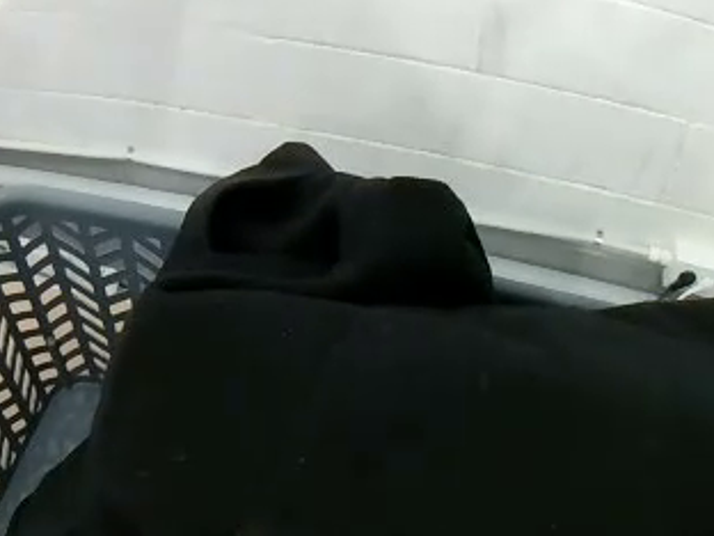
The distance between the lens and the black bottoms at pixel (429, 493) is 17.0cm.
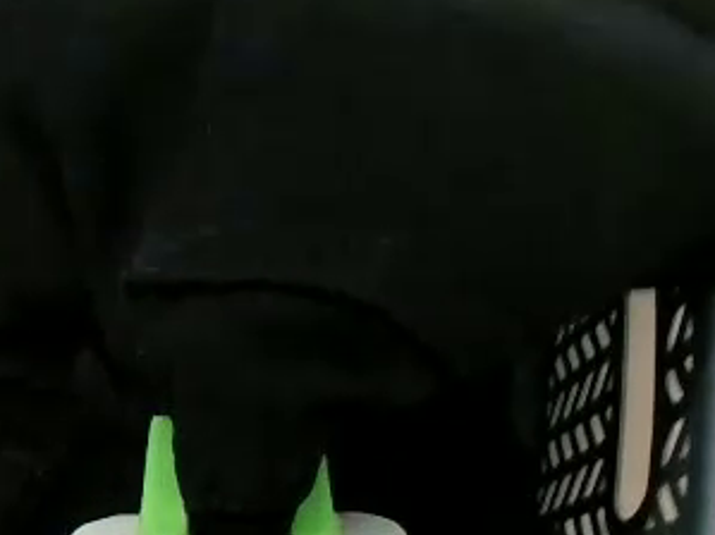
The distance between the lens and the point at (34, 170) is 15.7cm.
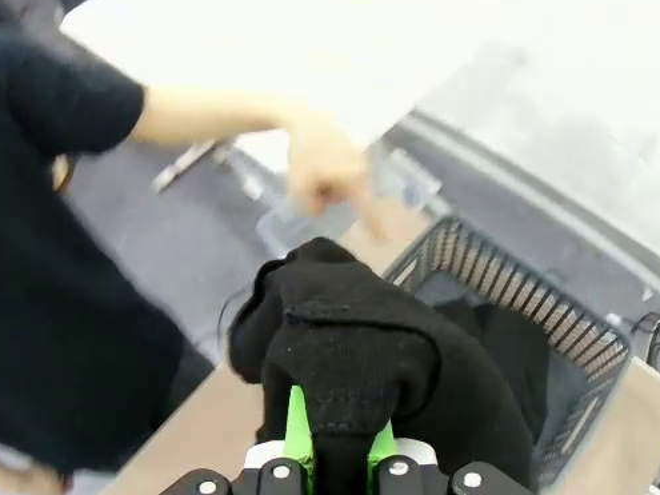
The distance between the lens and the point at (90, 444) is 61.3cm.
